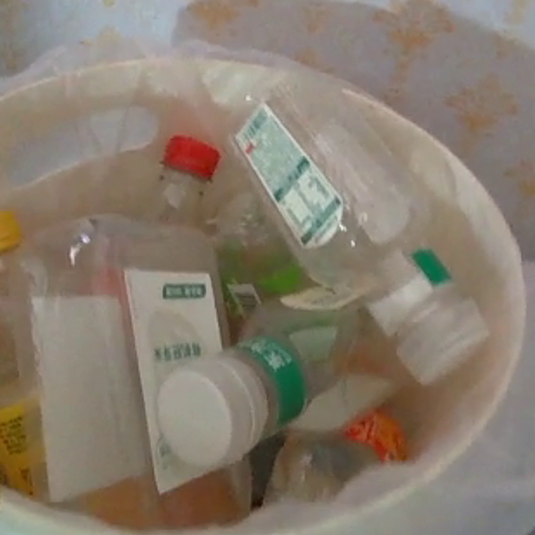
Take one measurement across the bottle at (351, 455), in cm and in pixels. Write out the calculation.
Actual size ≈ 6.4 cm
Endpoints: (270, 478), (403, 441)
Size in pixels = √((403 - 270)² + (478 - 441)²) = 138 px
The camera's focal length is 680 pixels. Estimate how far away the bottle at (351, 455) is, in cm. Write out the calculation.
Depth = focal length · actual size / size in pixels = 680 · 6.4 / 138 = 31.5 cm
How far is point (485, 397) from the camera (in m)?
0.243
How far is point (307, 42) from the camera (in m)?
0.494
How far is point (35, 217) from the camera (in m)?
0.372
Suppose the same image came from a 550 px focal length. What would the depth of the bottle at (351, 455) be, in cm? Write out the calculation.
Depth = focal length · actual size / size in pixels = 550 · 6.4 / 138 = 25.5 cm
